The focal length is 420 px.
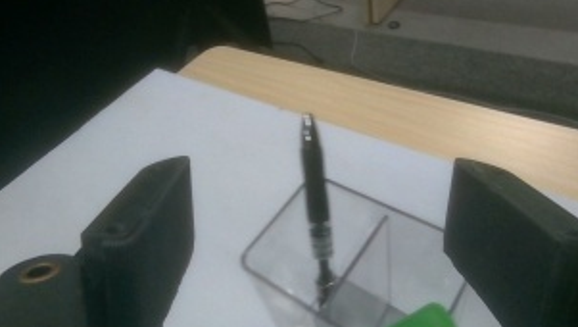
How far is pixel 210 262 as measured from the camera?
1.022ft

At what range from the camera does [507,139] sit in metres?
0.370

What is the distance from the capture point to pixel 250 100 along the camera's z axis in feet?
1.447

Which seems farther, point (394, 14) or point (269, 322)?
point (394, 14)

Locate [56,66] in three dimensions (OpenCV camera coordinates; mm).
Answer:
(-552, -231, 973)

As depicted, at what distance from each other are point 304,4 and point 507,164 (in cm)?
183.0

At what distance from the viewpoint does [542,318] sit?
0.071 meters

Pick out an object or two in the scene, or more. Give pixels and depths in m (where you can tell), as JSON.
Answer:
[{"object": "clear divided holder", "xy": [356, 308]}, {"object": "dark pen", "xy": [315, 204], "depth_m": 0.207}]

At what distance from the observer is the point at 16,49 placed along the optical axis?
2.886ft

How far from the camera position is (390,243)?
0.207 meters

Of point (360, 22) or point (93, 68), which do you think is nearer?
point (93, 68)

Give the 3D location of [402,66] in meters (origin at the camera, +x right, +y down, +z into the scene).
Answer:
(0.422, -0.362, 1.558)

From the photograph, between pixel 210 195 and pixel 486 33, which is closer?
pixel 210 195

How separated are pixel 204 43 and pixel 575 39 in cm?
132.4

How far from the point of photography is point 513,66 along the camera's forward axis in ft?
4.766

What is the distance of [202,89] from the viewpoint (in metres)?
0.471

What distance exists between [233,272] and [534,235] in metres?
0.254

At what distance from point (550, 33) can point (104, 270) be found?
1846 millimetres
